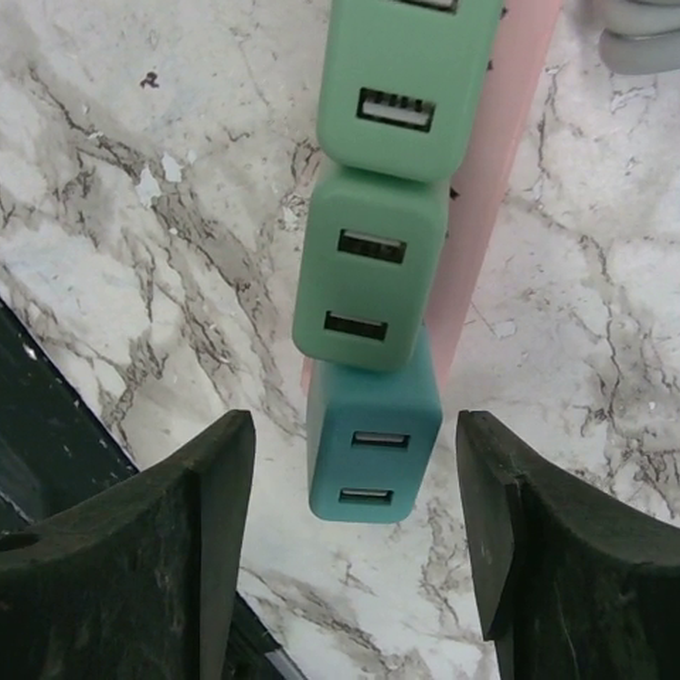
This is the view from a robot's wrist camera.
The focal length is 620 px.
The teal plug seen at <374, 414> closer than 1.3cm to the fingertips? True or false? False.
